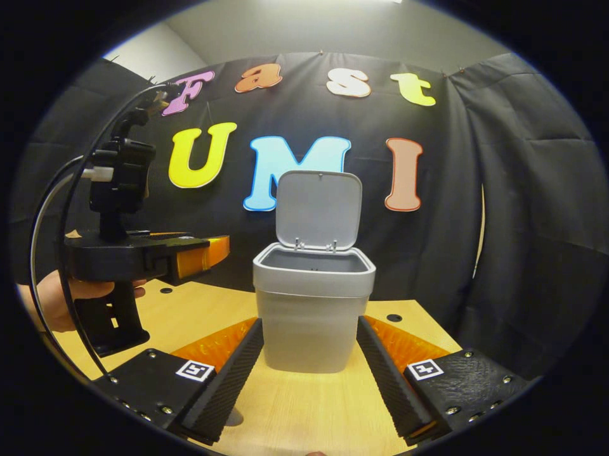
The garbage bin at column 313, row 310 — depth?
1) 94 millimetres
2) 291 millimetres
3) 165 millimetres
2) 291 millimetres
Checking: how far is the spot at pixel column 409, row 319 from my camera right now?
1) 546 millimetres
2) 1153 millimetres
1) 546 millimetres
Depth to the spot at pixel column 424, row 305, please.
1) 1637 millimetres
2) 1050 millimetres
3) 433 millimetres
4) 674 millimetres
4) 674 millimetres
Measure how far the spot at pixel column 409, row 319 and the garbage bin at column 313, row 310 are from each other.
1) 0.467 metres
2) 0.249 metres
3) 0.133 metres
1) 0.467 metres
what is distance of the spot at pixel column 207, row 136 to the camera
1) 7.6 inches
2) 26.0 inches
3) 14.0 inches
2) 26.0 inches
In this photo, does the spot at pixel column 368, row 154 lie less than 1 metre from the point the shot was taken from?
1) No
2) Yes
2) Yes
